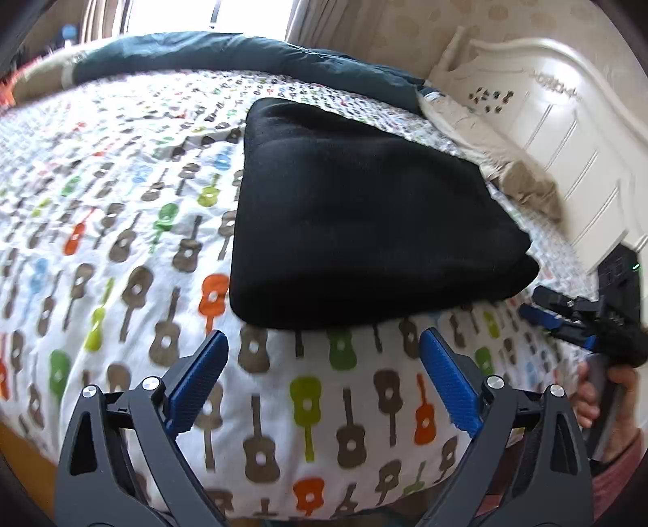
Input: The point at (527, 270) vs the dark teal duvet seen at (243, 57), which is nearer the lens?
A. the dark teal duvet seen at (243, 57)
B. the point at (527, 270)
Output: B
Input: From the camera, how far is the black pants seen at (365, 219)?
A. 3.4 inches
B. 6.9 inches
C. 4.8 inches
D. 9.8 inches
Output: C
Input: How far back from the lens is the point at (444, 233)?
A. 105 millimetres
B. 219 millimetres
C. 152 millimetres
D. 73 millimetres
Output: C
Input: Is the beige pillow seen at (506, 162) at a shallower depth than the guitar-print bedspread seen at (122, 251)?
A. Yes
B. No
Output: B
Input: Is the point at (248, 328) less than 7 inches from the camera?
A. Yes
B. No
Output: A
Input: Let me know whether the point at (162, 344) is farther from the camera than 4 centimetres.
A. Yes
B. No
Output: A
